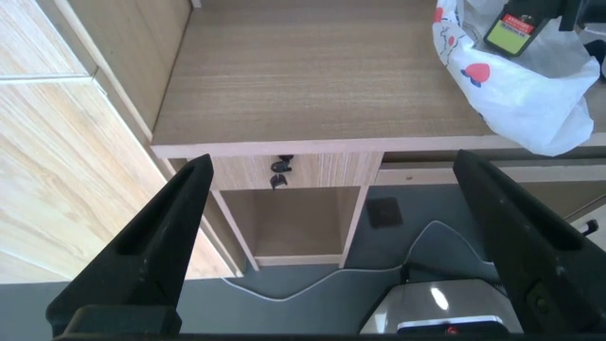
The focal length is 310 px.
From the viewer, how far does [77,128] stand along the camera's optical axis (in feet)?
1.253

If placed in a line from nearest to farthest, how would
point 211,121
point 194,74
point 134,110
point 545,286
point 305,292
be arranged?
point 545,286
point 134,110
point 211,121
point 194,74
point 305,292

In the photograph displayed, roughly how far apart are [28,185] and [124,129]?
25.4cm

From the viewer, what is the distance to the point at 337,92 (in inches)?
18.09

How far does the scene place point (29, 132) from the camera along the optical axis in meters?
0.385

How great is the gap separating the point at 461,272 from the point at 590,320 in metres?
1.092

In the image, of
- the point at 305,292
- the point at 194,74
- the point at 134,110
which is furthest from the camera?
the point at 305,292

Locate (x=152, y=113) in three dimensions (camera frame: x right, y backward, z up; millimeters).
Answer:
(-204, -423, 90)

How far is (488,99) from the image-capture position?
372 mm

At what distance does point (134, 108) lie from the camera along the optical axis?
38.3cm

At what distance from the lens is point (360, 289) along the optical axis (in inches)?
39.82

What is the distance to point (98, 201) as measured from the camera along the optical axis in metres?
0.552

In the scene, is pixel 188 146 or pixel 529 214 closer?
pixel 529 214

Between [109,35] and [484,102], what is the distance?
436 mm

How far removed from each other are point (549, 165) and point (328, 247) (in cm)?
60.8

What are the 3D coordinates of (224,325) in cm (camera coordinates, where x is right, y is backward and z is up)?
(-24.1, -96.6, -45.2)

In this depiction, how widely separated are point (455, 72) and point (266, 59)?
0.280 meters

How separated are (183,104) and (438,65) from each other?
398 millimetres

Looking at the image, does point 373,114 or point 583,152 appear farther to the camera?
point 583,152

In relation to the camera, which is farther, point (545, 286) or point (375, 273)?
point (375, 273)

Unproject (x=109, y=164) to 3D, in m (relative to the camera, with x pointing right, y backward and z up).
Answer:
(-0.280, -0.450, 0.021)

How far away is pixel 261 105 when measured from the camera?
1.460 feet

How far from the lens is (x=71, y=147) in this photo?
0.413m
